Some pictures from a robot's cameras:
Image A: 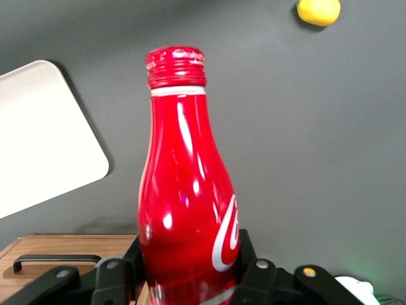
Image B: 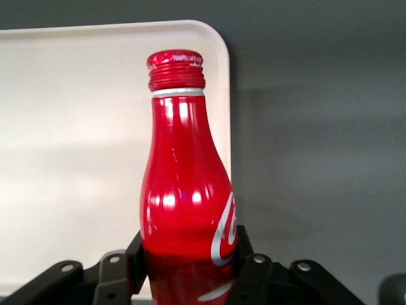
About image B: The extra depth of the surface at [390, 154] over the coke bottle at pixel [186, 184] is 4.3 inches.
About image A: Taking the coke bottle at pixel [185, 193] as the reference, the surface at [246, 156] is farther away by 18.0 inches.
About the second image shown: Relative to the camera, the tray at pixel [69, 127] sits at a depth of 9.3 inches.
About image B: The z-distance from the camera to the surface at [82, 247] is 10.0 inches.
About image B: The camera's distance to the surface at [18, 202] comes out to 9.9 inches.
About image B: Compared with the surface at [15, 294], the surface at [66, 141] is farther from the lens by 6.0 inches.
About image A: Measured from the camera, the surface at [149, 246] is 4.6 inches away.
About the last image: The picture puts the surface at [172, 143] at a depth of 4.4 inches.
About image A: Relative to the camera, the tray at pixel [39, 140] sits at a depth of 21.4 inches.
